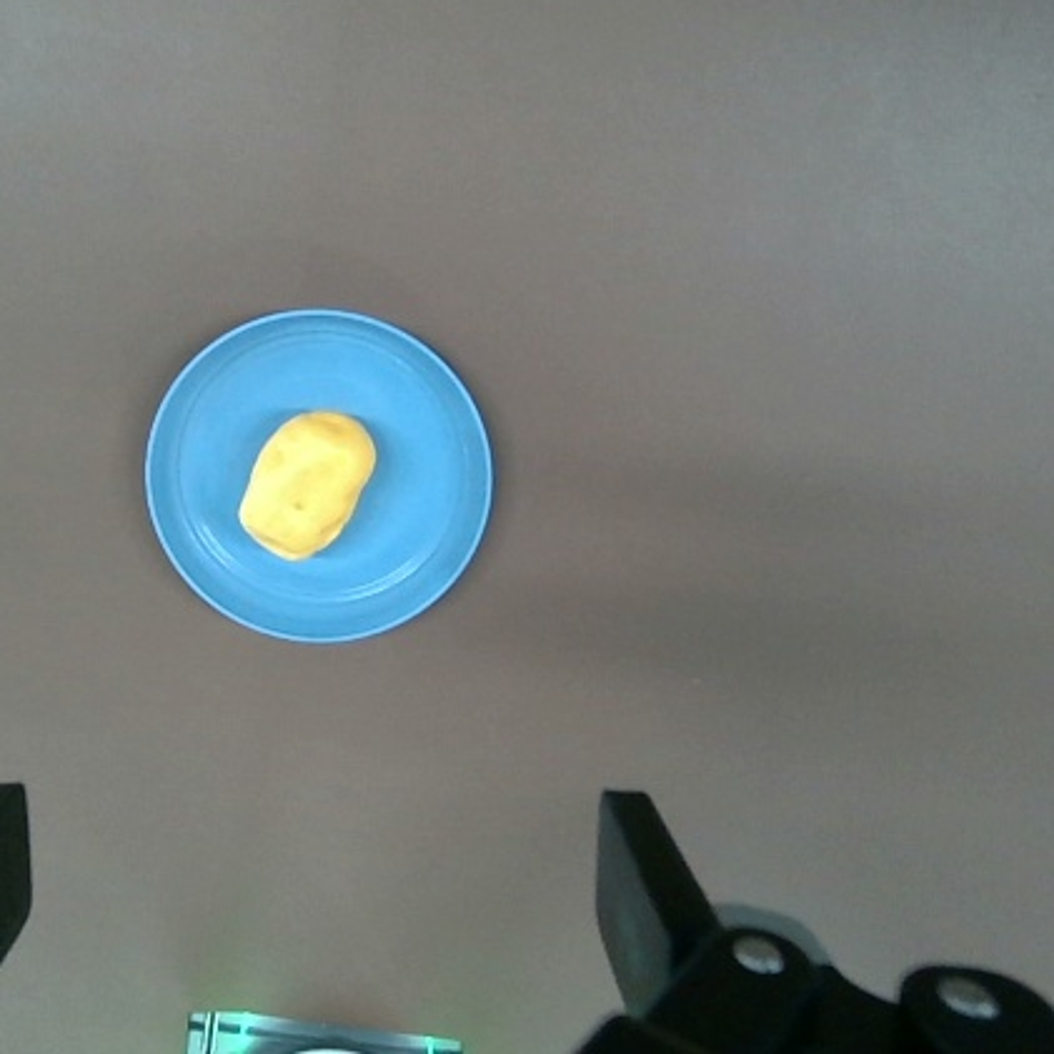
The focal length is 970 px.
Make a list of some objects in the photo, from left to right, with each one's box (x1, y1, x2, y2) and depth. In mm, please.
1. blue plate: [145, 310, 493, 641]; 580 mm
2. yellow potato: [238, 411, 376, 561]; 530 mm

